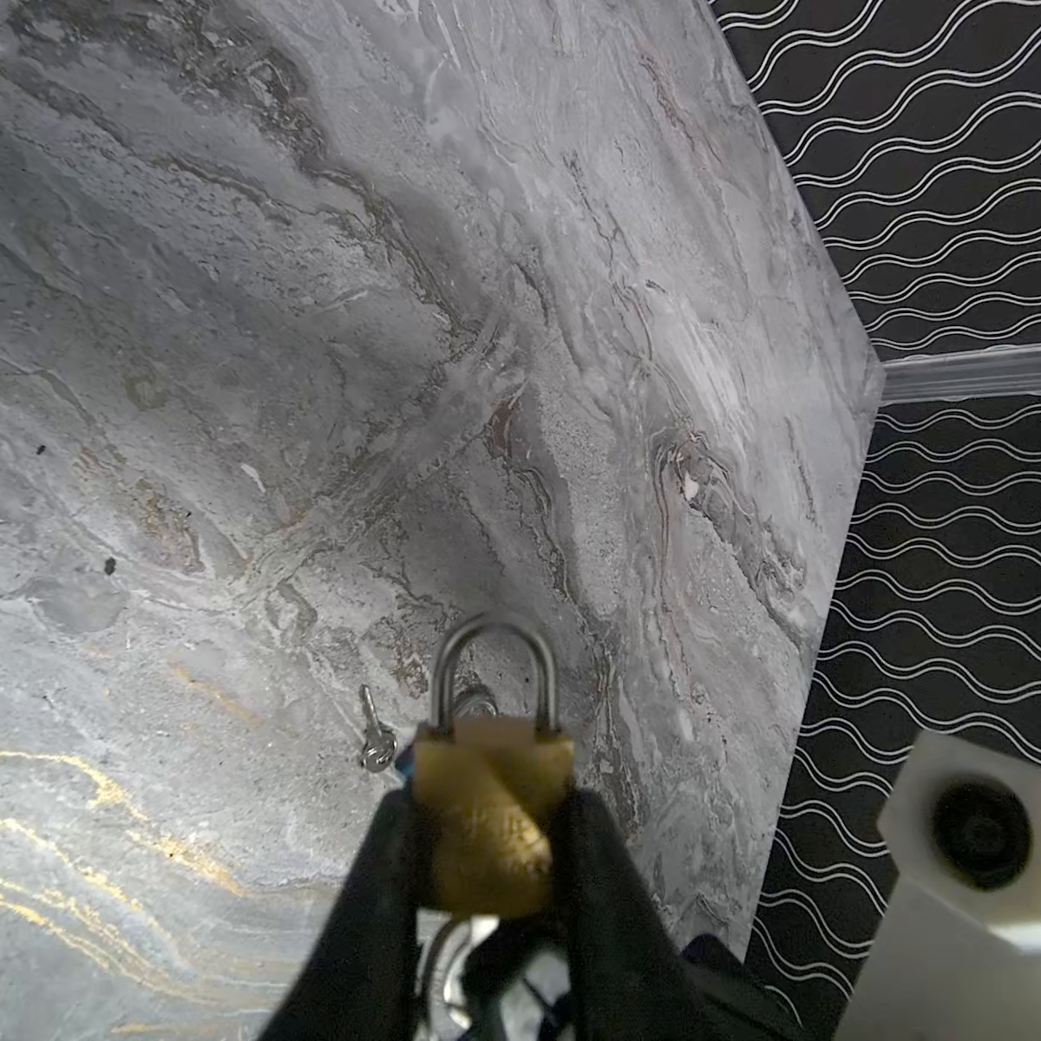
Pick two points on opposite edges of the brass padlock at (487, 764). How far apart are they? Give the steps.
Real size ~ 2.4 cm
Endpoints: (414, 761), (573, 768)
Size in the image = sqrt((573 - 414)**2 + (768 - 761)**2) = 159 px
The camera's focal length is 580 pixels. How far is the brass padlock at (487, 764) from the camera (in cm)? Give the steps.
Depth = focal length * real size / size in the image = 580 * 2.4 / 159 = 8.8 cm
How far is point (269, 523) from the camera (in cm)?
25.9
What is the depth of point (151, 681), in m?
0.232
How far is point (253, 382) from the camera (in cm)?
25.2
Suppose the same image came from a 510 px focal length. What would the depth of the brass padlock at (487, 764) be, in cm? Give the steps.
Depth = focal length * real size / size in the image = 510 * 2.4 / 159 = 7.7 cm
